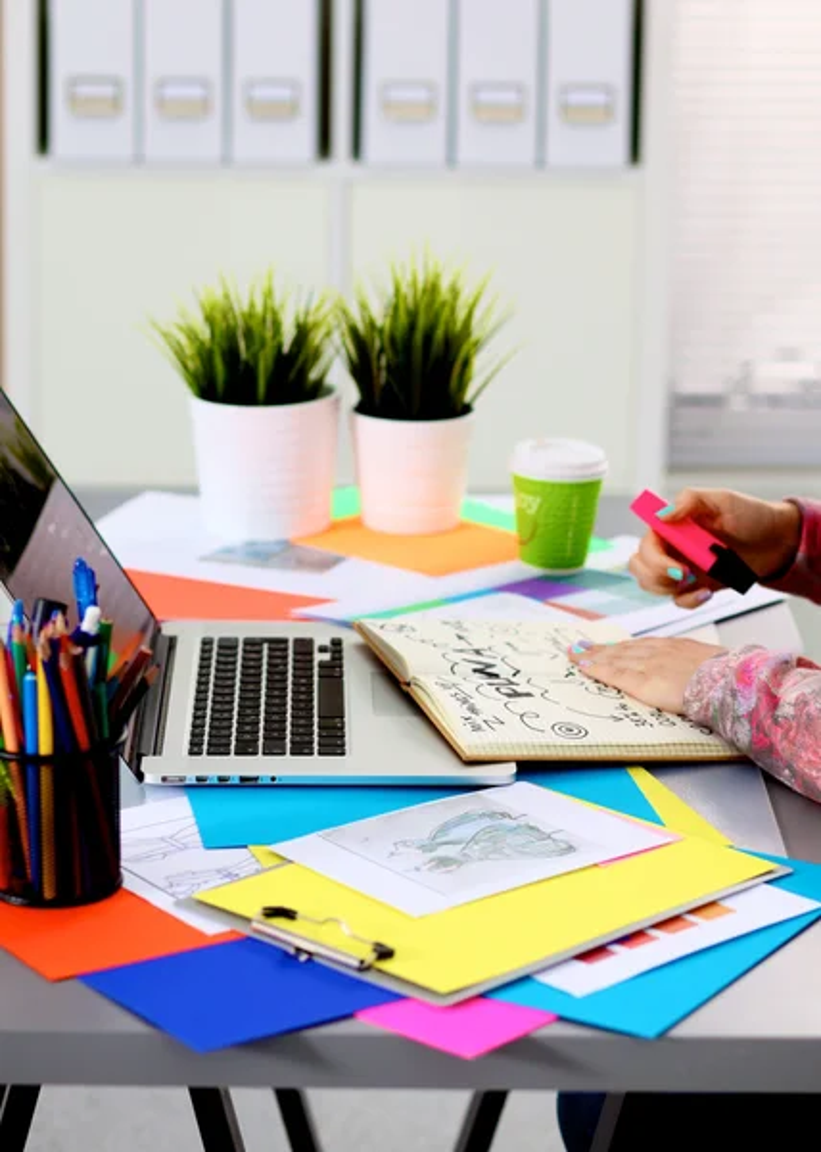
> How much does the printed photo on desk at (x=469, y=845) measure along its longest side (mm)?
224mm
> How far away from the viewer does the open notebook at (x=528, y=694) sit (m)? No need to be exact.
1.72m
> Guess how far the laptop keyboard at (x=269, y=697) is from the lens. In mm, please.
1720mm
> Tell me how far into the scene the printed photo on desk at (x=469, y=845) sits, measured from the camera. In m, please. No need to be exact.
1.48m
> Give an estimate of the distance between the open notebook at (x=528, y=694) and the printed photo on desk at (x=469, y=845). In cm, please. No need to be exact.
25cm
